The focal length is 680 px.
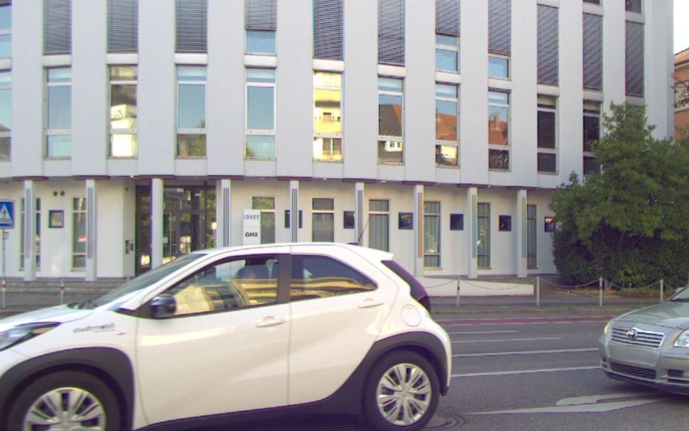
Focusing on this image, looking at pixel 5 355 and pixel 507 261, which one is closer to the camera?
pixel 5 355

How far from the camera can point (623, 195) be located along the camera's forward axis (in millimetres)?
22642

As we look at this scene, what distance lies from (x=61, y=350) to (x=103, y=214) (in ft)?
74.6

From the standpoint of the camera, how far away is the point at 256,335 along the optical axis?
195 inches

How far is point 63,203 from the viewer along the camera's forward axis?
2648 cm

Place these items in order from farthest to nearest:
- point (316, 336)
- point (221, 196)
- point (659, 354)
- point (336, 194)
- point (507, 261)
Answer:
point (507, 261) > point (336, 194) > point (221, 196) > point (659, 354) > point (316, 336)

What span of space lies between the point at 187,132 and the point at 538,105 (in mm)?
15068

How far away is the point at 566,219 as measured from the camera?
2418 cm

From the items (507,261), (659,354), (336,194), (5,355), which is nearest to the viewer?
(5,355)

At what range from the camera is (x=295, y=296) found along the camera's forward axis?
5.09m

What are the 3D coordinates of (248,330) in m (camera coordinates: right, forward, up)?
(-0.68, 4.95, -0.80)

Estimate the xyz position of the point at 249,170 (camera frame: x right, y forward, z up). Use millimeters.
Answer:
(-3329, 24543, 1513)

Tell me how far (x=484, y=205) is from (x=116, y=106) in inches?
598

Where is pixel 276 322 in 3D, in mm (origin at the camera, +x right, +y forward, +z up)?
(-490, 5001, -755)

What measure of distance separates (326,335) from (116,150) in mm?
21289

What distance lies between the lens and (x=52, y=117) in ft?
99.0

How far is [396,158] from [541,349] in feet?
53.1

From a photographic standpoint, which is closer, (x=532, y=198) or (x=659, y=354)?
(x=659, y=354)

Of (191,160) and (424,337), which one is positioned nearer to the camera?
(424,337)

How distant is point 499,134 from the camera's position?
33124 millimetres

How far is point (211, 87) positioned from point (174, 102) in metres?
1.42

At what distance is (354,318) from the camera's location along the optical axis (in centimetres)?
526

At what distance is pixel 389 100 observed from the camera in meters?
29.5
